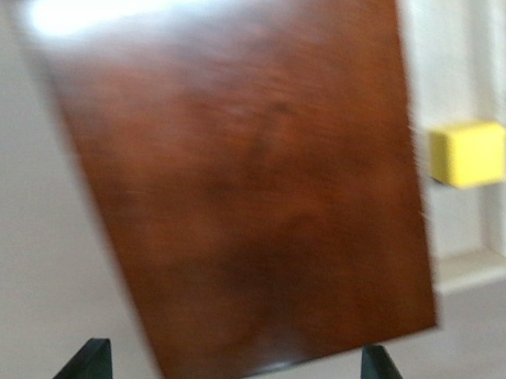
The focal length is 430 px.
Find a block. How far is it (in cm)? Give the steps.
Position in the image: (468, 154)
Edge pixels: (466, 122), (471, 187)
Apparent span = sqrt((471 - 466)^2 + (187 - 122)^2) = 65 px
Physical span ≈ 6.1 cm
Depth = focal length * physical span / apparent span = 430 * 6.1 / 65 = 40.4 cm
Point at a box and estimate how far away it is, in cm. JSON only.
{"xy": [244, 165], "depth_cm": 32.1}
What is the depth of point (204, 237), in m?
0.338
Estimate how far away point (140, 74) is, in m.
0.296
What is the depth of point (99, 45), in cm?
28.9
